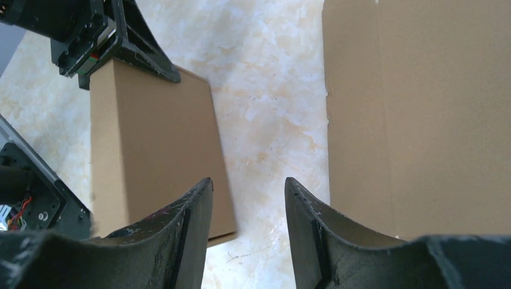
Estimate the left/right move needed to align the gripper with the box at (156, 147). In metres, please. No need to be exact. Left by 0.09m
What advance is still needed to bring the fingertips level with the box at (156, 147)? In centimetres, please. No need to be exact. 7cm
